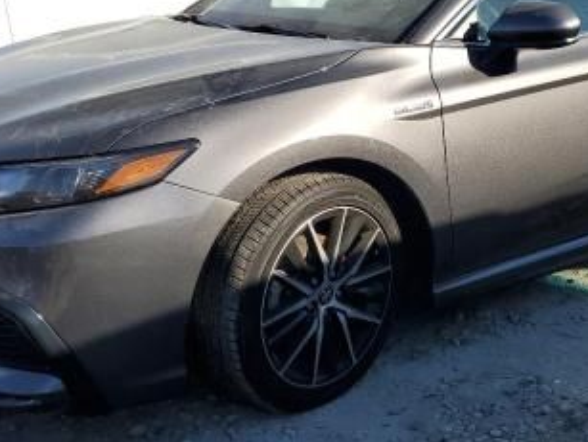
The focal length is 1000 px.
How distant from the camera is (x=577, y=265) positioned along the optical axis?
3.74 metres

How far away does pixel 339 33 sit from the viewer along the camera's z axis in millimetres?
3474

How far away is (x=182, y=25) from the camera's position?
158 inches

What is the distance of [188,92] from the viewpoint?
2.99 meters

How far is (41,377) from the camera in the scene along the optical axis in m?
2.78

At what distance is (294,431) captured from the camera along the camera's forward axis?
10.1 feet

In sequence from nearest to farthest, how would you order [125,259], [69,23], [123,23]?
[125,259]
[123,23]
[69,23]

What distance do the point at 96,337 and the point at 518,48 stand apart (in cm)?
161

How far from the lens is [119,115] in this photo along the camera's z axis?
2884 mm

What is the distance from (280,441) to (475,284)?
876mm

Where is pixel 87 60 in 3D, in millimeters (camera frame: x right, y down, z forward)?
(-704, -553, 3488)

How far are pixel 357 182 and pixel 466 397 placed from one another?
2.55 feet

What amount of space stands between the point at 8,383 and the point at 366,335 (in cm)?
109

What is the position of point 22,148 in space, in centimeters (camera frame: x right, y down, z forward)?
(-74, -20, 282)

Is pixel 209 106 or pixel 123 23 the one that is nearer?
pixel 209 106

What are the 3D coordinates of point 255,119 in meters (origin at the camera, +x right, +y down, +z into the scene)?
(-0.11, -0.29, 2.91)

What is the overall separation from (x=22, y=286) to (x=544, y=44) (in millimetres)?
1755

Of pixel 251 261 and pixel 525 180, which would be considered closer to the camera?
pixel 251 261

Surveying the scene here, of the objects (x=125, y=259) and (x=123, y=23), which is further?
(x=123, y=23)

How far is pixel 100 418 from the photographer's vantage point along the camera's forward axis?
3.26m

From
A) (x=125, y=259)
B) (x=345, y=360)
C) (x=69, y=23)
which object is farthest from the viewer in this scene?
(x=69, y=23)

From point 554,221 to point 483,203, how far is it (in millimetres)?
361

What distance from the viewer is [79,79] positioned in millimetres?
3228
